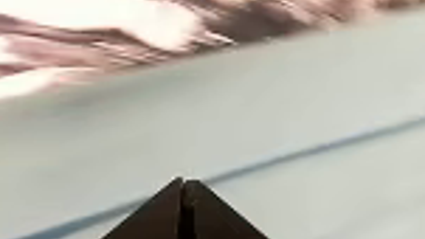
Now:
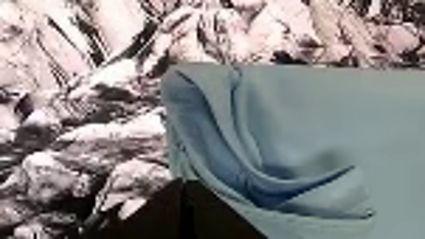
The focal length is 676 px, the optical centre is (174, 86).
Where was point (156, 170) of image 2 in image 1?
out of view
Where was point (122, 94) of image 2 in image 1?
out of view
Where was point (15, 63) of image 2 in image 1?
out of view
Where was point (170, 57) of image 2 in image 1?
out of view
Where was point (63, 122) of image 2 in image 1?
out of view
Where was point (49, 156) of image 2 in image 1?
out of view
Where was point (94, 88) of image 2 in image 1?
out of view
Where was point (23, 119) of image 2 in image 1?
out of view
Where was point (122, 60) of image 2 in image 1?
out of view
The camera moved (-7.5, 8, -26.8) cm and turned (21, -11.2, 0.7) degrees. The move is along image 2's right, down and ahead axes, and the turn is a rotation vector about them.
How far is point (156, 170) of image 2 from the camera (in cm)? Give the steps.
Same point in image 1: out of view, so can't triangulate
Estimated depth ≈ 50.4 cm
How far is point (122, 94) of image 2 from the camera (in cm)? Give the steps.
Same point in image 1: out of view, so can't triangulate
Estimated depth ≈ 50.4 cm
